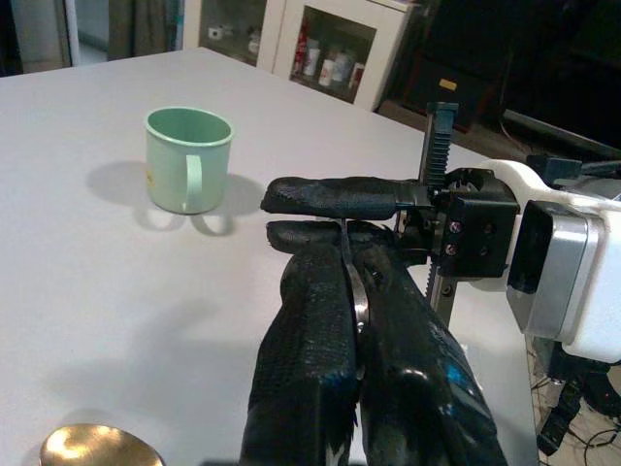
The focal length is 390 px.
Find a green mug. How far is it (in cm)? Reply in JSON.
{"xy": [176, 189], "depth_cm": 37.0}
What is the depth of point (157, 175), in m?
0.373
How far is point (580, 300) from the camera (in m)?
0.114
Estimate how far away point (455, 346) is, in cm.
6.4
